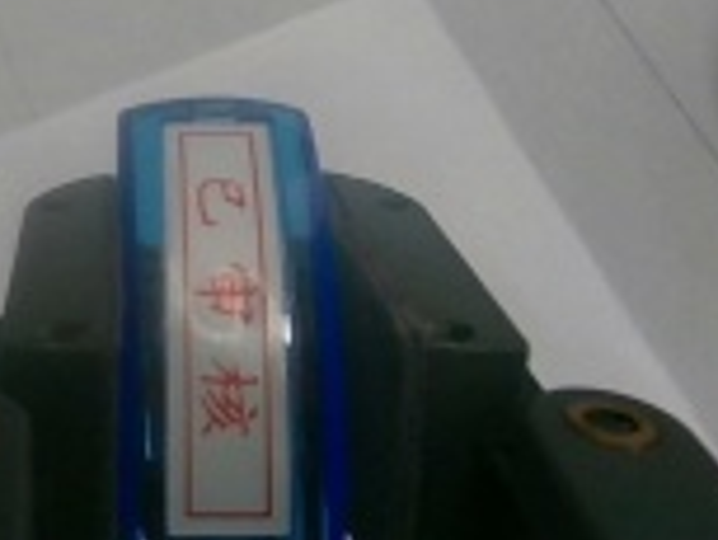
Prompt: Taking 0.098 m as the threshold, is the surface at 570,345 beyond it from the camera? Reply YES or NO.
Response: YES

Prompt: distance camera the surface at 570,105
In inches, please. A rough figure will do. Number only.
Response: 7

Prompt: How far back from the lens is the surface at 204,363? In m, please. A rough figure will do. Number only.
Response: 0.08

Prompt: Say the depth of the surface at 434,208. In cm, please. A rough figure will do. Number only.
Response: 16

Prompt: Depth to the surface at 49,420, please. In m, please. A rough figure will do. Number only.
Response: 0.07

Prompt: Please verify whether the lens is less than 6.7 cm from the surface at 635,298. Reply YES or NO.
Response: NO

